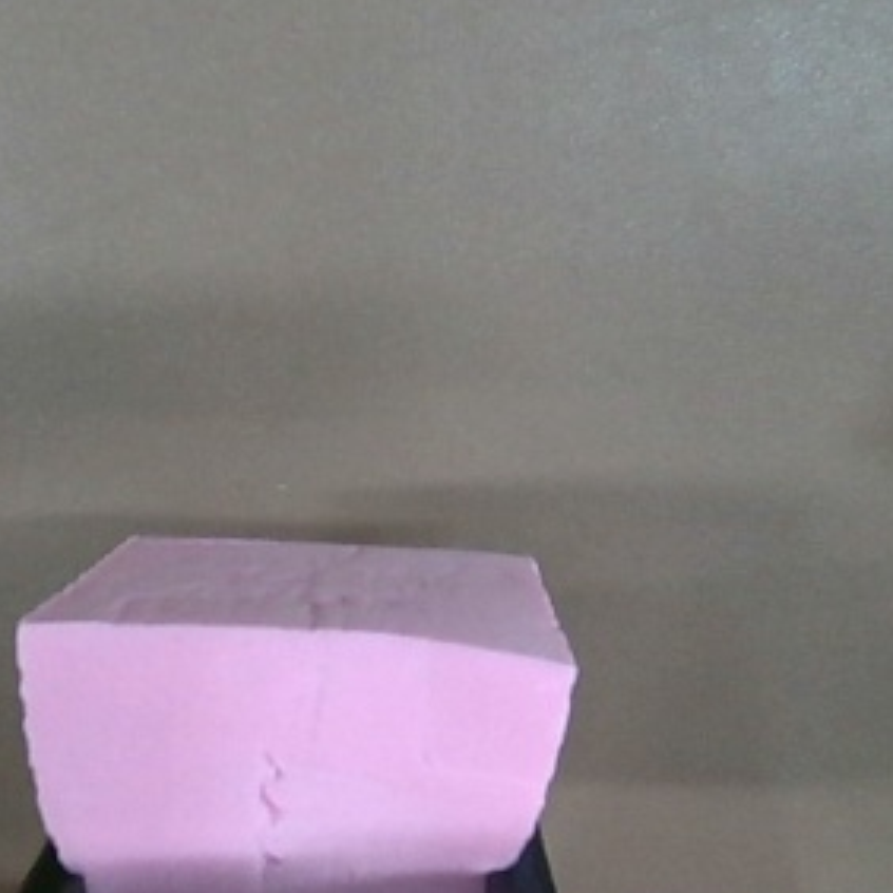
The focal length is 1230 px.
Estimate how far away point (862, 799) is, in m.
0.252
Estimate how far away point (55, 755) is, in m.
0.135
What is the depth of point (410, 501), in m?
0.242
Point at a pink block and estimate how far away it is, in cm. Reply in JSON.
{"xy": [292, 742], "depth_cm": 13.3}
